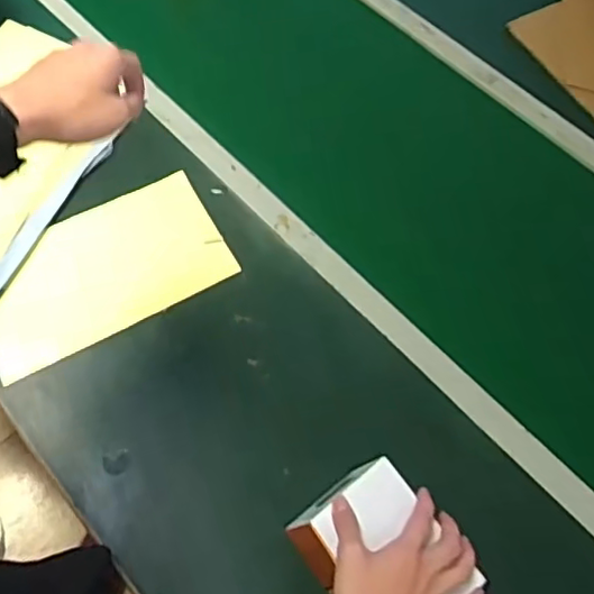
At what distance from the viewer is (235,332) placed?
2.703ft

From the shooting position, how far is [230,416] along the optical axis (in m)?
0.798

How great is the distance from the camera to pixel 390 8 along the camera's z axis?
1058mm

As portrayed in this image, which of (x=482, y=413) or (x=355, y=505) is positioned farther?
(x=482, y=413)

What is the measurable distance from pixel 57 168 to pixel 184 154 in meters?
0.174

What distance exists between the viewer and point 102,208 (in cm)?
83.0

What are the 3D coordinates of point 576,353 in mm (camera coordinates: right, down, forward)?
(439, 74, 1214)

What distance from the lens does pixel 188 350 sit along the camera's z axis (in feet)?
2.645

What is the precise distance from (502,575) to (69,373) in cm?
49.6

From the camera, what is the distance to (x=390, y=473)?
2.256 feet

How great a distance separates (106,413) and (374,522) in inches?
11.76

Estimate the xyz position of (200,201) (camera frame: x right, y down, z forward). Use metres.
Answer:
(-0.130, -0.126, 0.865)

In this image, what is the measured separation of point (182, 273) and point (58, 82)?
461 mm

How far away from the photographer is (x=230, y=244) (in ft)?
2.812

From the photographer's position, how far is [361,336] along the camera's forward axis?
33.86 inches

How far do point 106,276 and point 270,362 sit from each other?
227 millimetres

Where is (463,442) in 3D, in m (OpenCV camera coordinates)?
(0.176, 0.152, 0.840)

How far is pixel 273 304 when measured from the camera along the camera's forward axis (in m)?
0.838

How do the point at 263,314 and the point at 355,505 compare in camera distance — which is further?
the point at 263,314

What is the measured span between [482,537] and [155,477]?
34.3 centimetres
